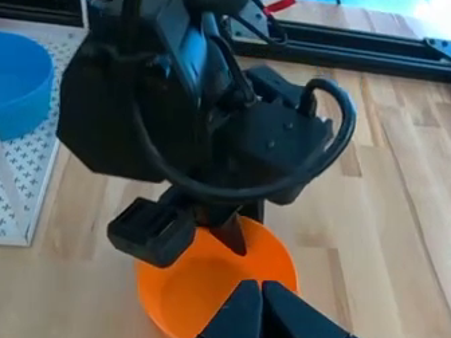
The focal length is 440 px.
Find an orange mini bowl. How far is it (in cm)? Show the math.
Pixel: (184, 290)
Edges: (145, 309), (281, 243)
Size in pixels = √((281 - 145)² + (309 - 243)²) = 151 px
Real size ≈ 12.0 cm
Distance from the camera = focal length · real size / size in pixels = 440 · 12.0 / 151 = 35.0 cm
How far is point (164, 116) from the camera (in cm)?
19.6
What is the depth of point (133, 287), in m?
0.356
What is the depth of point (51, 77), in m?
0.420
